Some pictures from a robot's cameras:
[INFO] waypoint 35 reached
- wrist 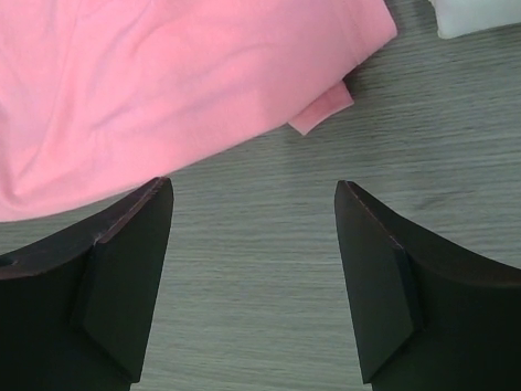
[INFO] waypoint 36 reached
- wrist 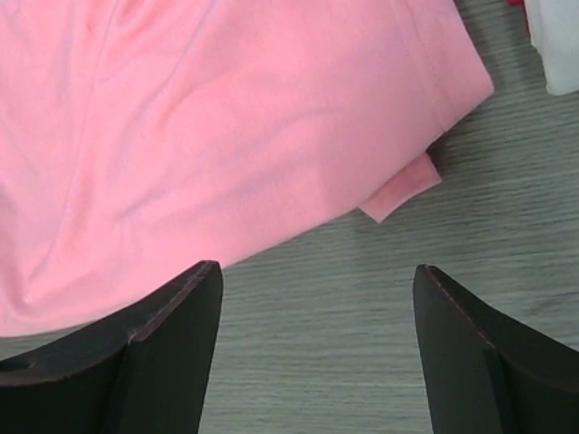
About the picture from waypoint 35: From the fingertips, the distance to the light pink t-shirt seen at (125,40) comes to 17 cm.
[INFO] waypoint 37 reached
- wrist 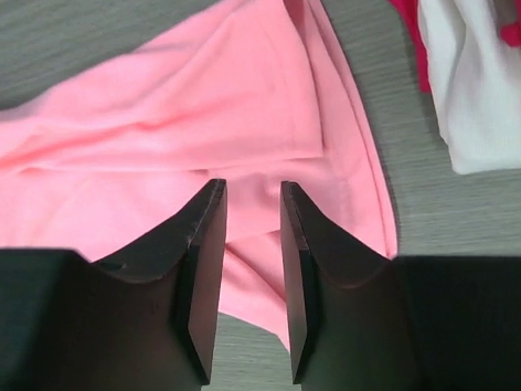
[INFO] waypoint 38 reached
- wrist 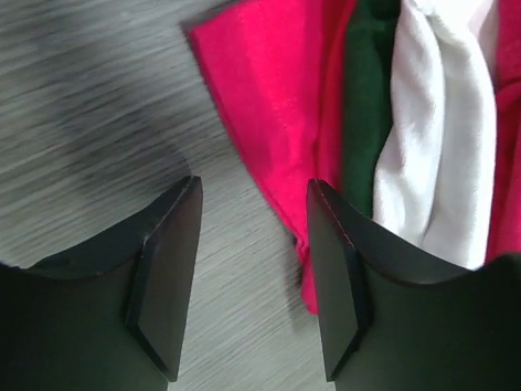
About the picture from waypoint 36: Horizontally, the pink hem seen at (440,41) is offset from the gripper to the right.
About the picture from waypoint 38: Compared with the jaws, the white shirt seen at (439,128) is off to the right.
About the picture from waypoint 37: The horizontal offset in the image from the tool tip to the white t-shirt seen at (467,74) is 8 cm right.
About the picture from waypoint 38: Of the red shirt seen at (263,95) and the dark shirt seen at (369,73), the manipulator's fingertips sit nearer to the red shirt.
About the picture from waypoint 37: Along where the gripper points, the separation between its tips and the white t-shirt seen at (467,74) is 4 cm.
